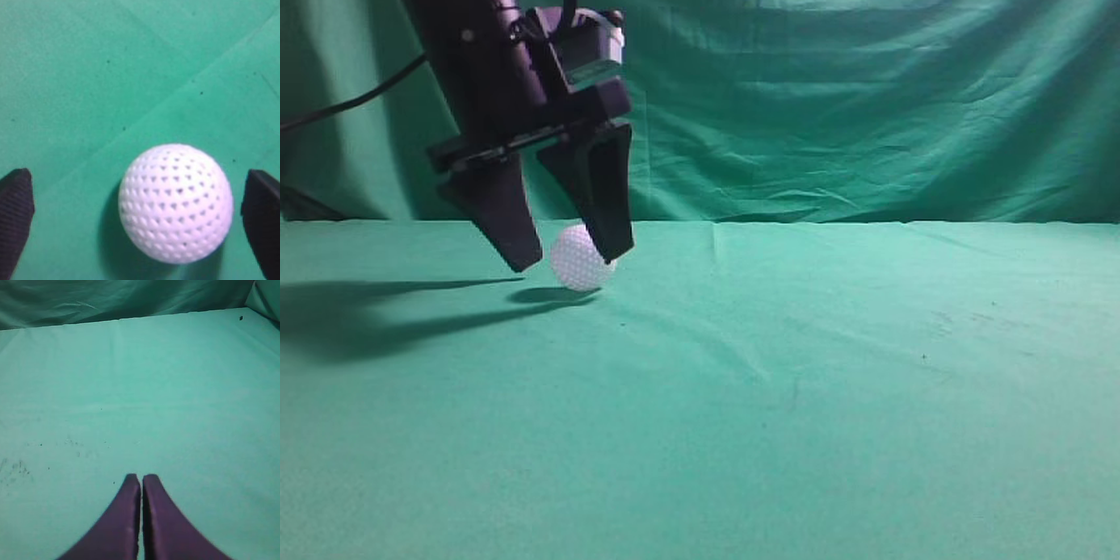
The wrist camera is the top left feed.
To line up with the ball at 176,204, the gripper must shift right.
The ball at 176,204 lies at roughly 98 mm from the camera.
